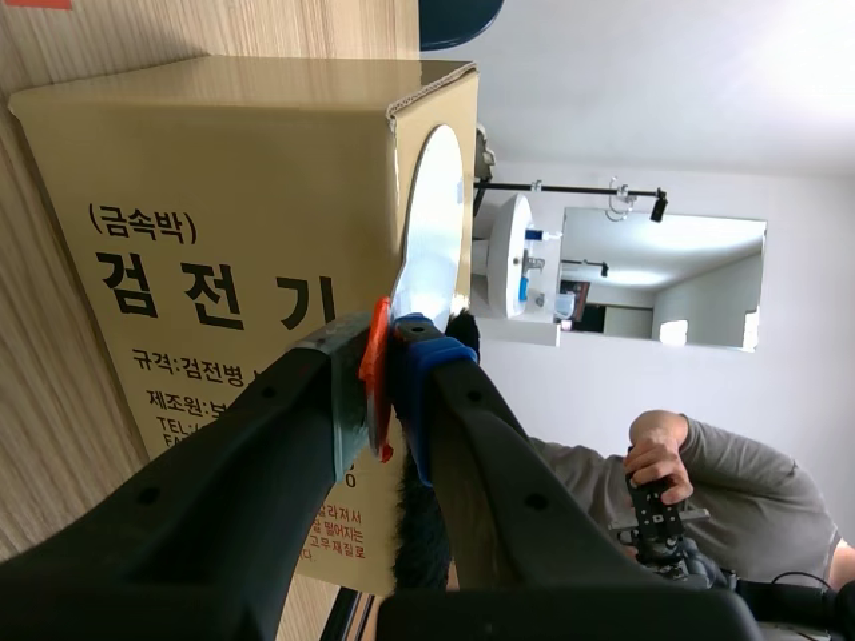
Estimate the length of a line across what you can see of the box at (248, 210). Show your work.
Actual span ≈ 13.4 cm
Edge pixels: (81, 277), (474, 120)
Apparent span = √((474 − 81)² + (277 − 120)²) = 423 px
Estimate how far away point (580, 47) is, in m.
1.54
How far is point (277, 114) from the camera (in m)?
0.11
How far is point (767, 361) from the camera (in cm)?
221.3
